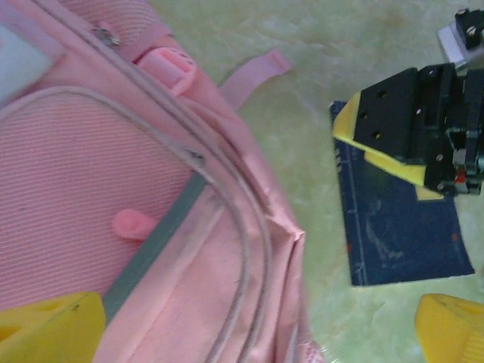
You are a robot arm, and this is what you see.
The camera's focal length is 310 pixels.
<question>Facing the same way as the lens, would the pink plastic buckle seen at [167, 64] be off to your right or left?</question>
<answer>left</answer>
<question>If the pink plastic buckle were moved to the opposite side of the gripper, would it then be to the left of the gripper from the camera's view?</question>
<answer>no</answer>
